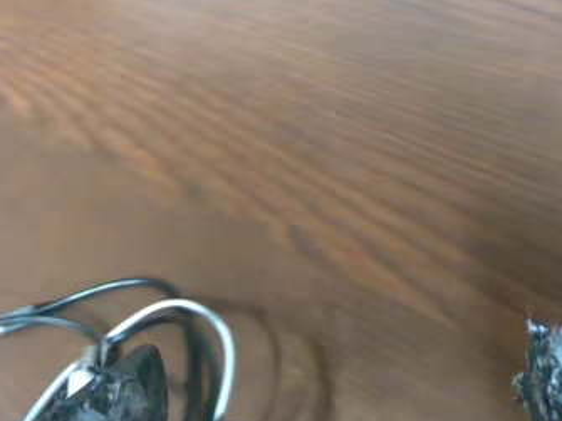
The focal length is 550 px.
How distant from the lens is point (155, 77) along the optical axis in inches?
16.03

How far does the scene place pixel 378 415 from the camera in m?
0.233

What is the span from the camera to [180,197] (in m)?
0.336

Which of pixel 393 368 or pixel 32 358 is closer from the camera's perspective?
pixel 393 368

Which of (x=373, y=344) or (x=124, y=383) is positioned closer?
(x=124, y=383)

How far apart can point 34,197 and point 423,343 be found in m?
0.271

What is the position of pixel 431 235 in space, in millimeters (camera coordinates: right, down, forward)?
(77, 13, 270)

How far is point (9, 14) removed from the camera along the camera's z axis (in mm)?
526

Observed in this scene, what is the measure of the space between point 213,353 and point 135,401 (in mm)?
196

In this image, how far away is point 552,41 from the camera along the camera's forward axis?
0.314 m

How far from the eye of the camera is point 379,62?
347 millimetres

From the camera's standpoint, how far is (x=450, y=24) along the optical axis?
0.347m

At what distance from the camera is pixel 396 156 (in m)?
0.303

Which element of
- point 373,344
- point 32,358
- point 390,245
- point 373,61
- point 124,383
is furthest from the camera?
point 373,61

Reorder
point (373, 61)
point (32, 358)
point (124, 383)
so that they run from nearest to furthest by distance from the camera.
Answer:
point (124, 383)
point (32, 358)
point (373, 61)

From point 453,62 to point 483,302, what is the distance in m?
0.159

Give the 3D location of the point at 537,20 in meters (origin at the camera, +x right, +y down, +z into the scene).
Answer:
(0.161, -0.119, 0.326)

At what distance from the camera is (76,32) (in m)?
0.474

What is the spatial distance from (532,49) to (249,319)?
229mm

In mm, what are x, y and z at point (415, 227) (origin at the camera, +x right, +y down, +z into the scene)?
(70, 9, 276)

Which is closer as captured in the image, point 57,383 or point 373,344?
point 373,344

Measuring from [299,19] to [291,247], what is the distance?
190 millimetres

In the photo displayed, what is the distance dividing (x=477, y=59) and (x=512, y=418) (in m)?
0.210
